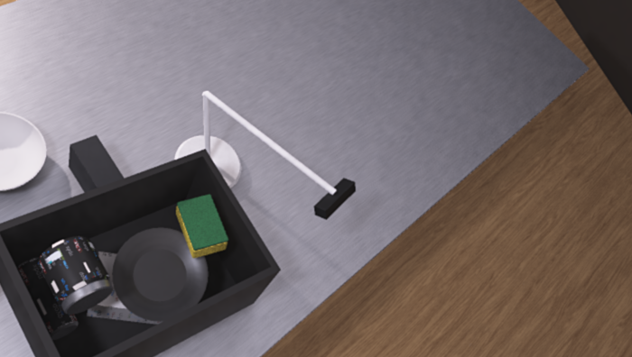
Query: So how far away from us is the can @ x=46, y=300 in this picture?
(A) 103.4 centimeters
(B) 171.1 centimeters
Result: A
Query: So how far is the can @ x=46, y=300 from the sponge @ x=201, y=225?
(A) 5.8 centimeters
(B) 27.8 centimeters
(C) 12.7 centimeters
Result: B
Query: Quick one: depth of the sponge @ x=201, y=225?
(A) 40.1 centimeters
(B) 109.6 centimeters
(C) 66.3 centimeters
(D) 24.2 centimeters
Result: B
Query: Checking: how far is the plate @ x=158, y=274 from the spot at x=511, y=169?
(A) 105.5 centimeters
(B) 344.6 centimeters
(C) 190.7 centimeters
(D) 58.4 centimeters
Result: C
